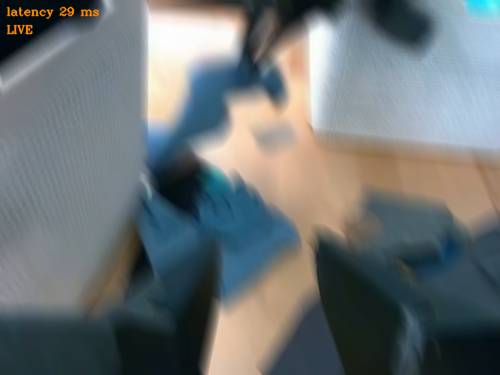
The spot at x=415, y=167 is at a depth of 0.413 meters.
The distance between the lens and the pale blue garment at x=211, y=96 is 0.265 meters.
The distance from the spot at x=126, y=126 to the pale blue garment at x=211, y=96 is 0.072 meters.
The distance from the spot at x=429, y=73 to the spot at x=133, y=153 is 0.294 meters.
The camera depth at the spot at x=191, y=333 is 0.069 meters.
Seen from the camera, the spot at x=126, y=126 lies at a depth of 0.230 meters.
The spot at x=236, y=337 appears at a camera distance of 0.268 meters.
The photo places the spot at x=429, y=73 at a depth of 0.345 meters.
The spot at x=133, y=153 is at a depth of 0.262 meters.
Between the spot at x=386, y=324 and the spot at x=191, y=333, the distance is 0.038 meters.
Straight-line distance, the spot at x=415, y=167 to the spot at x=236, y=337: 0.291 meters.
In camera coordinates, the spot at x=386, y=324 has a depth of 0.064 meters.
